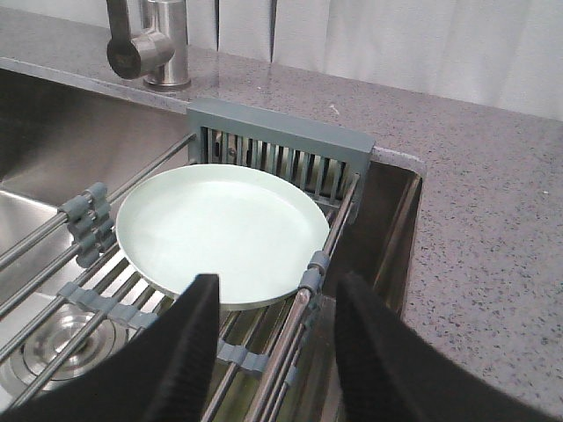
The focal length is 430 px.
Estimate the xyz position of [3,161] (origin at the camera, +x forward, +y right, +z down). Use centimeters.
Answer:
(61.6, -39.4, -5.5)

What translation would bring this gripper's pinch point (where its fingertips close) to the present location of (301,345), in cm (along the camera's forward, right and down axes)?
(14.7, 1.1, 6.0)

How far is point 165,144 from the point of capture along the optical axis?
0.51m

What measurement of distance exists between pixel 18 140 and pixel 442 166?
1.780ft

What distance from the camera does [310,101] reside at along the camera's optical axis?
1.651 ft

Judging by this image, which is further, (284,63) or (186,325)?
(284,63)

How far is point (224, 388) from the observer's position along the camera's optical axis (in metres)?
0.25

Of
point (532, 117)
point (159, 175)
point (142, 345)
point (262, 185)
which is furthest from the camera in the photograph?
point (532, 117)

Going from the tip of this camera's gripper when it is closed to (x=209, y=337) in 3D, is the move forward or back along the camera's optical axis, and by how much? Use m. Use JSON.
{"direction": "back", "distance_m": 0.019}

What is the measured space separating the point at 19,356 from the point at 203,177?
0.839ft

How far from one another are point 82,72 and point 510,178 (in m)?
0.48

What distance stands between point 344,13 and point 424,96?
0.473 ft

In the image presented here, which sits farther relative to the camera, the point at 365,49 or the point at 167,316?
the point at 365,49

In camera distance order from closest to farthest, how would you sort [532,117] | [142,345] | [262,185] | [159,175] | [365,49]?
[142,345]
[159,175]
[262,185]
[532,117]
[365,49]

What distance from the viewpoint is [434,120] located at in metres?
0.48

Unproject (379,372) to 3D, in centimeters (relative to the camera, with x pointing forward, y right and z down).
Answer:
(8.0, 1.8, 3.2)

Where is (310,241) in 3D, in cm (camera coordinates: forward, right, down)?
(37.9, 2.5, 3.7)

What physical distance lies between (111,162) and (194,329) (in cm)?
51.2

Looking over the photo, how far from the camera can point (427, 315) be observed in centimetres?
24.3

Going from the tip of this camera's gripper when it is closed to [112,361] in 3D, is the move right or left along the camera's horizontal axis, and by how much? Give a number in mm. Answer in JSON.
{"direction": "left", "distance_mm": 29}

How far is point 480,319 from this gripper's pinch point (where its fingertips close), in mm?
167

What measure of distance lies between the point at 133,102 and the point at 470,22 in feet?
1.32

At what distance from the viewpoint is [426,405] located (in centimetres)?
6.2

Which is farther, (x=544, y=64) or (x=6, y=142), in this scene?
(x=6, y=142)

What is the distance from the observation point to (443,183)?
14.40 inches

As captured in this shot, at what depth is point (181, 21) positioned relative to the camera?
0.46 meters

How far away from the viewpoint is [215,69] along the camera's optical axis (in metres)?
0.56
